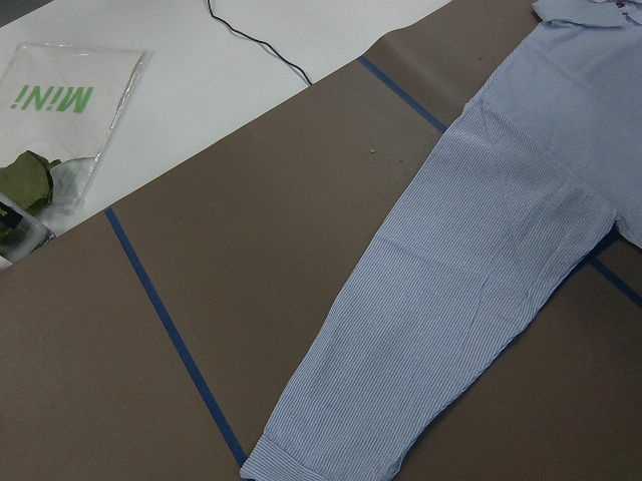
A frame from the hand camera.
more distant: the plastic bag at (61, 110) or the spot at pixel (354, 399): plastic bag at (61, 110)
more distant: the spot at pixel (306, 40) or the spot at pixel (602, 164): spot at pixel (306, 40)
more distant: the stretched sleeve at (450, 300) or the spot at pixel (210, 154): spot at pixel (210, 154)
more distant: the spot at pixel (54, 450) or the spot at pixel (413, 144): spot at pixel (413, 144)
